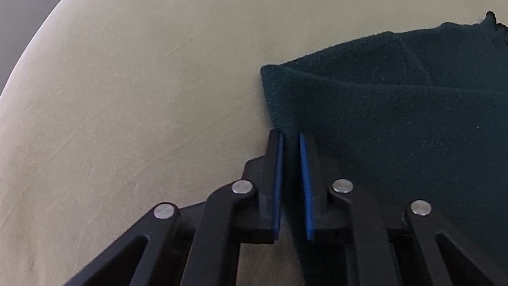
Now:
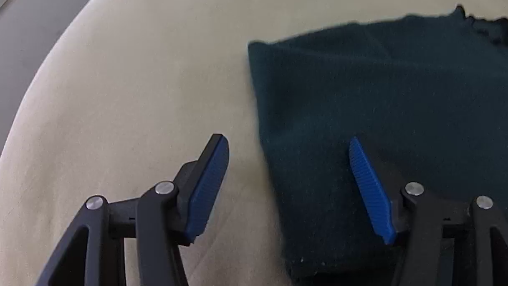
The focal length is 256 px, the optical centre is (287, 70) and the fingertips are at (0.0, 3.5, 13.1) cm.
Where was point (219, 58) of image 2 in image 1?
[223, 80]
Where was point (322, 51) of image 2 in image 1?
[354, 75]
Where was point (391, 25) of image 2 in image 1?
[429, 36]
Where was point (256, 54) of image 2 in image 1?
[272, 79]
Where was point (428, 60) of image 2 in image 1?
[469, 80]
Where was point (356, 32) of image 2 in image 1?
[392, 45]
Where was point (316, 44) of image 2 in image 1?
[344, 61]
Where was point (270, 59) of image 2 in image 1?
[291, 86]
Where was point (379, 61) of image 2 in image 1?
[419, 88]
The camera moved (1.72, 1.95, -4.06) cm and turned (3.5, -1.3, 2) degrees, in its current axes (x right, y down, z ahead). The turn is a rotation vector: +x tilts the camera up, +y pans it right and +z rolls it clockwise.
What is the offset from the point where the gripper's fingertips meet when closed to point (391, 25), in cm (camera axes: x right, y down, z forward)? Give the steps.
In image 1: (429, 36)
Lens distortion: too large to triangulate
Estimated depth ≈ 21.0 cm
Right of the camera ≈ 9.1 cm
Down from the camera ≈ -4.0 cm
From the fingertips = (right, down, depth) - fingertips = (9.1, -4.0, 21.0) - (0.0, 3.5, 13.1) = (9.1, -7.5, 7.9) cm
Would the fingertips close on that exact spot? no
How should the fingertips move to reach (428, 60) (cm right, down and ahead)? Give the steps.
In image 1: (469, 80)
Lens distortion: too large to triangulate
Estimated depth ≈ 18.6 cm
Right of the camera ≈ 11.5 cm
Down from the camera ≈ -0.9 cm
From the fingertips = (right, down, depth) - fingertips = (11.5, -0.9, 18.6) - (0.0, 3.5, 13.1) = (11.5, -4.4, 5.5) cm
Would the fingertips close on that exact spot? no
